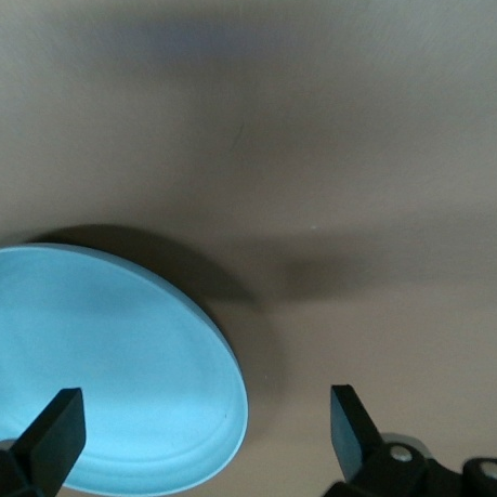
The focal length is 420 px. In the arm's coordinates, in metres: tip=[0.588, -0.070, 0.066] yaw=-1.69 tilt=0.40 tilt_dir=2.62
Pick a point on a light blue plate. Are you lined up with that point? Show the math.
Light blue plate: at (30, 321)
Where the gripper would land: (237, 283)
Gap right in the picture ≈ -0.131 m
Gap up in the picture ≈ -0.037 m
Picture right, in the arm's axes = (cos(yaw), sin(yaw)) = (cos(-1.69), sin(-1.69)) = (-0.119, -0.993)
Picture up, in the arm's axes = (-sin(yaw), cos(yaw)) = (0.993, -0.119)
Move = gap right × picture right + gap up × picture up = -0.131 × (-0.119, -0.993) + (-0.037) × (0.993, -0.119) = (-0.021, 0.134) m
Goal = tip + move = (0.588, -0.070) + (-0.021, 0.134) = (0.567, 0.064) m
Length of the move = √((-0.021)² + 0.134²) = 0.136 m
Lined up (within 0.02 m)? 0.136 ≥ 0.02, so no
